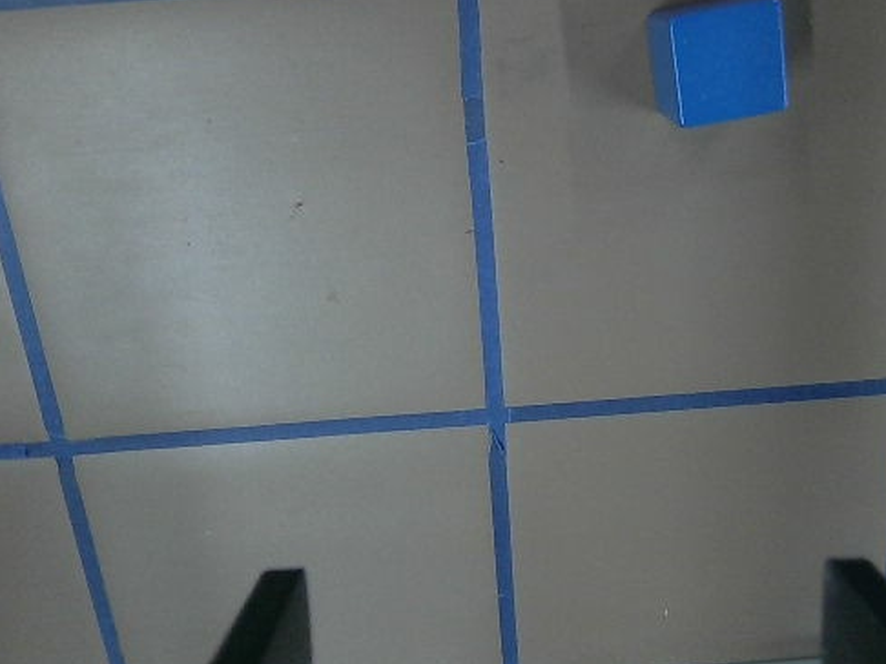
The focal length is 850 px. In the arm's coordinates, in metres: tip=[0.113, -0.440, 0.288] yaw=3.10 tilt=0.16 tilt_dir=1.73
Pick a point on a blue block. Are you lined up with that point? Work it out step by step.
Blue block: at (719, 53)
Where the gripper would land: (505, 247)
Error right in the picture: about 0.092 m
Error up in the picture: about 0.096 m
Picture right, in the arm's axes = (cos(yaw), sin(yaw)) = (cos(3.10), sin(3.10)) = (-0.999, 0.042)
Picture up, in the arm's axes = (-sin(yaw), cos(yaw)) = (-0.042, -0.999)
Move = error right * picture right + error up * picture up = 0.092 * (-0.999, 0.042) + 0.096 * (-0.042, -0.999) = (-0.096, -0.092) m
Goal = tip + move = (0.113, -0.440) + (-0.096, -0.092) = (0.017, -0.532) m
Distance to move = sqrt((-0.096)^2 + (-0.092)^2) = 0.133 m
Lined up (within 0.02 m)? 0.133 >= 0.02, so no
